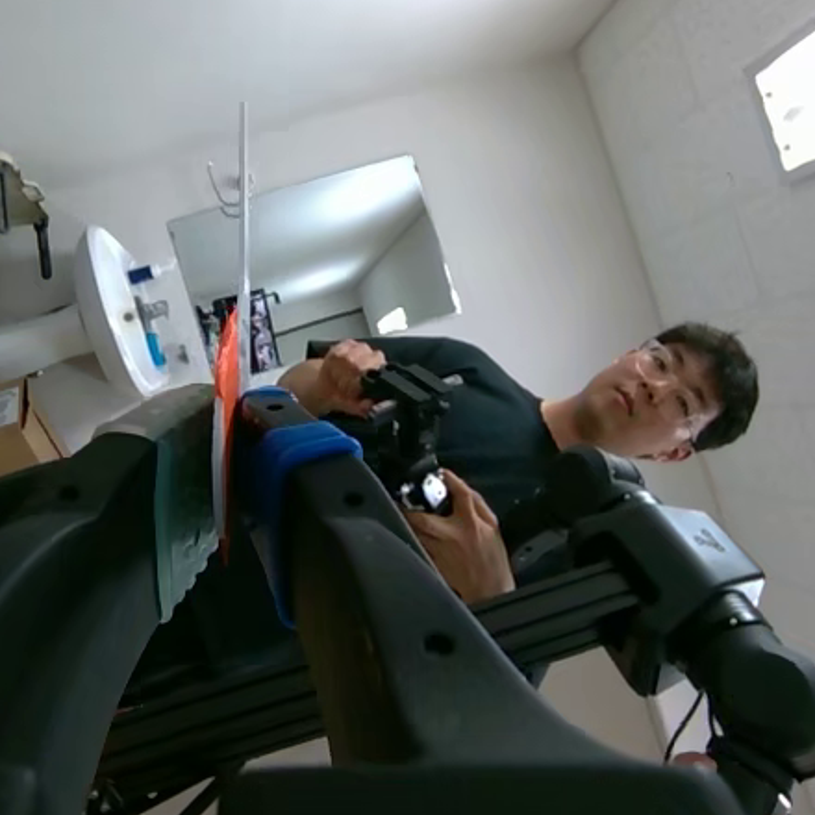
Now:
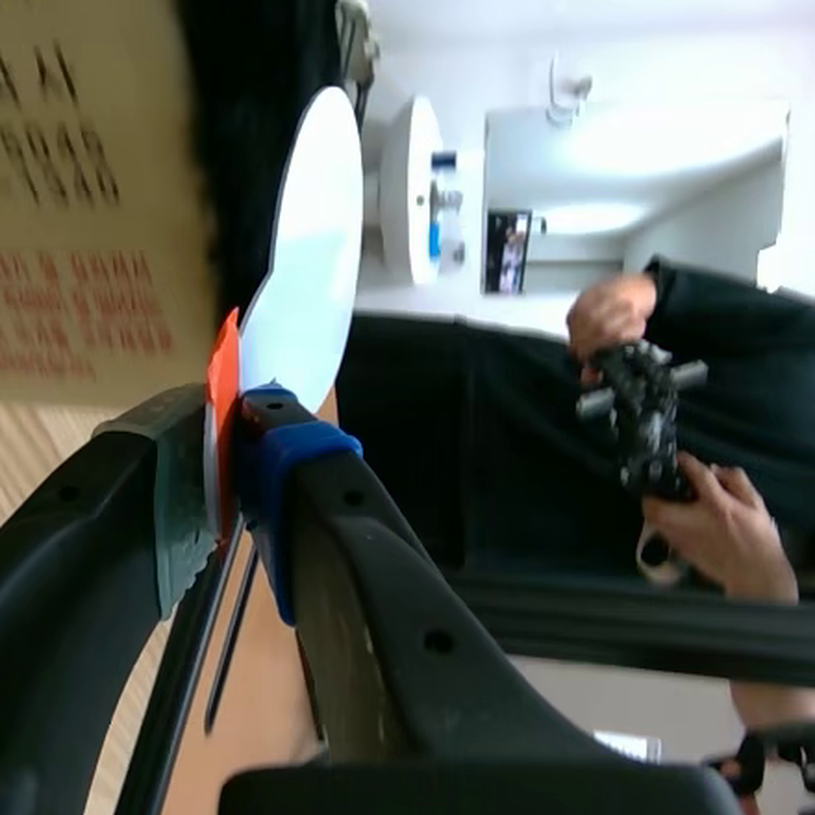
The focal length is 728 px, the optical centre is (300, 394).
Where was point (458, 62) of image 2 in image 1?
[124, 184]
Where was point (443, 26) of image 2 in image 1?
[97, 157]
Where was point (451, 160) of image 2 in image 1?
[147, 273]
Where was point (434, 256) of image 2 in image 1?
[159, 363]
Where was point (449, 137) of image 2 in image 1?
[138, 254]
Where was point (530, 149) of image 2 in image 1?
[218, 243]
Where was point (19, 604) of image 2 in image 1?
on the gripper
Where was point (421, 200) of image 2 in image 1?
[129, 317]
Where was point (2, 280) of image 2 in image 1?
out of view
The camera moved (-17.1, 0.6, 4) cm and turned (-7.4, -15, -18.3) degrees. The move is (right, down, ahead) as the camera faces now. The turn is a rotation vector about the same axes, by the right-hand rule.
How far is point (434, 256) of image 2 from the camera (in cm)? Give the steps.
Same point in image 1: (159, 363)
Lens distortion: small
Corrected for the turn = (159, 363) rotated by (7.4, 15, 18.3) degrees = (380, 257)
Parallax in x = 380 - 434 = -54 px
Pixels from centre = 380 - 300 = 80 px
Depth = (focal length * move right - pixels from centre * move ahead) / parallax = (728 * (-17.1) - 80 * 4) / (-54) = (-12448.8 - 320) / (-54) = -12768.8 / (-54) = 236.5 cm
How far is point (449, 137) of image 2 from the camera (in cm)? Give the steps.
Same point in image 1: (138, 254)
Lens distortion: small
Corrected for the turn = (138, 254) rotated by (7.4, 15, 18.3) degrees = (394, 143)
Parallax in x = 394 - 449 = -55 px
Pixels from centre = 394 - 300 = 94 px
Depth = (focal length * move right - pixels from centre * move ahead) / parallax = (728 * (-17.1) - 94 * 4) / (-55) = (-12448.8 - 376) / (-55) = -12824.8 / (-55) = 233.2 cm
